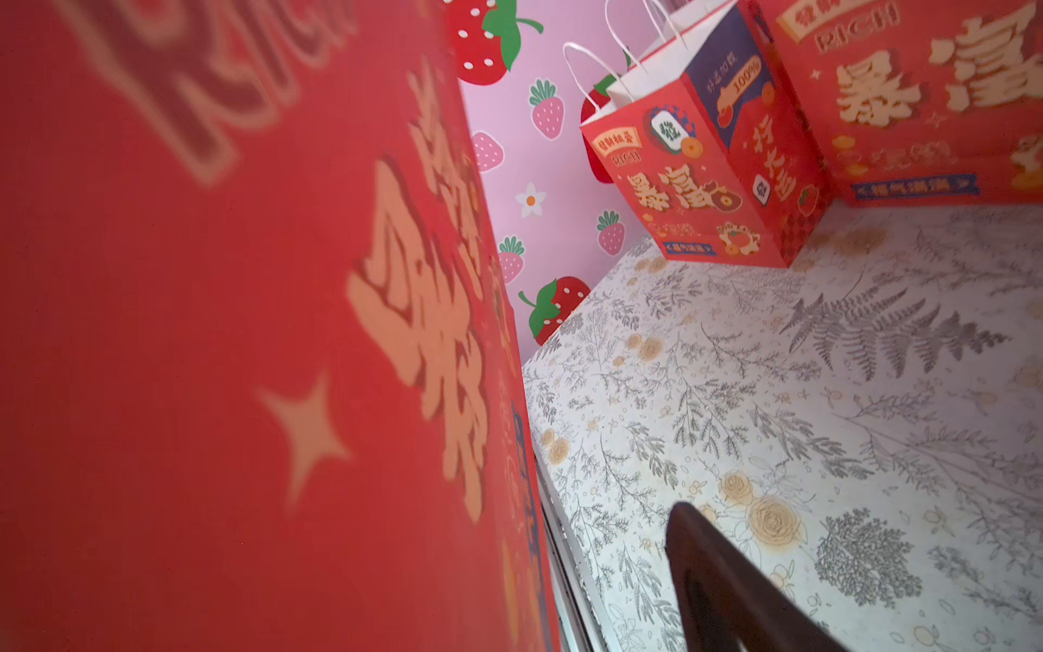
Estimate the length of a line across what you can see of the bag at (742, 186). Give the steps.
Actual size ~ 30.5 cm
Endpoints: (653, 53), (792, 260)
Size in the image = sqrt((792 - 653)**2 + (260 - 53)**2) = 249 px
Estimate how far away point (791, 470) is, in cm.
33.7
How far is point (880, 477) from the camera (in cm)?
29.2
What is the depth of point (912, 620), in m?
0.242
